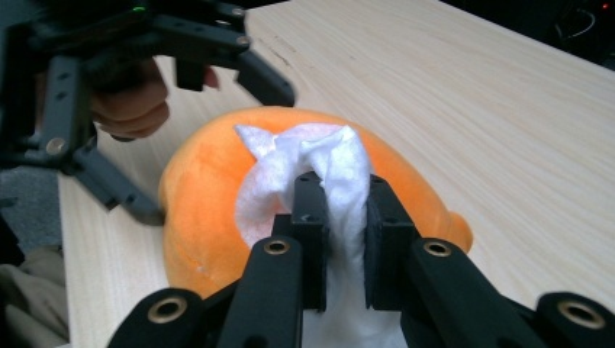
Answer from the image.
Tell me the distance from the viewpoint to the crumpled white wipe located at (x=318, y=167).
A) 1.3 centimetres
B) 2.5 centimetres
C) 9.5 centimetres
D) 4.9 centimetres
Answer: C
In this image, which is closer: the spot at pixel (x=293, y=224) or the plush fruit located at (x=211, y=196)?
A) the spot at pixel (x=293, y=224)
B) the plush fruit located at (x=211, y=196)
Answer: A
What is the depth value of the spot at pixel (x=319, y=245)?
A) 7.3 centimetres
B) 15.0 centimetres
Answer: A
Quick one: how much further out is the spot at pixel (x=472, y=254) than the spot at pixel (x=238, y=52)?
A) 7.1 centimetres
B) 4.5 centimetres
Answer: B
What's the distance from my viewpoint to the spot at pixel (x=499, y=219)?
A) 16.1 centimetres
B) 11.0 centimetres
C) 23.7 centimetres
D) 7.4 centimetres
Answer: C
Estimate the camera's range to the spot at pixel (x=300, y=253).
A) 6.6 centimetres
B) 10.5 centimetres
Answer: A
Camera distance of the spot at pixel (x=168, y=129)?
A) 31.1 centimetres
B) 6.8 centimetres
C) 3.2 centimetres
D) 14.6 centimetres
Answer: A
